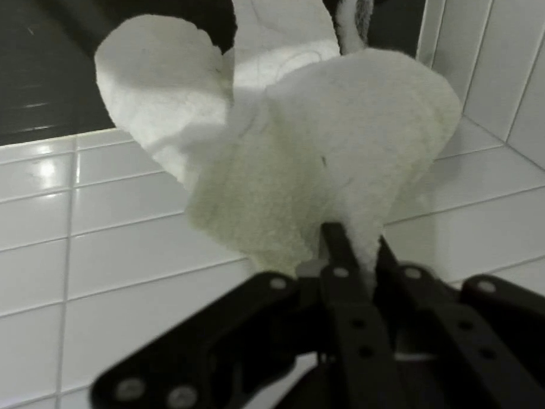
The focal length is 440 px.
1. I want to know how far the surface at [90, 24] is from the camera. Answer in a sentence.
Relative to the camera, the surface at [90, 24] sits at a depth of 44.5 cm.
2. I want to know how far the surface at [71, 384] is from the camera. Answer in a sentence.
Relative to the camera, the surface at [71, 384] sits at a depth of 26.8 cm.
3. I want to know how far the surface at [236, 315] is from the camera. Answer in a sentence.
Relative to the camera, the surface at [236, 315] sits at a depth of 10.4 cm.
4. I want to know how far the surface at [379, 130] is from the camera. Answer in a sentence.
Relative to the camera, the surface at [379, 130] sits at a depth of 14.7 cm.
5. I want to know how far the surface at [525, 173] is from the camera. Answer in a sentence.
Relative to the camera, the surface at [525, 173] sits at a depth of 42.7 cm.
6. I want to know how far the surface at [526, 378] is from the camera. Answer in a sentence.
Relative to the camera, the surface at [526, 378] sits at a depth of 7.8 cm.
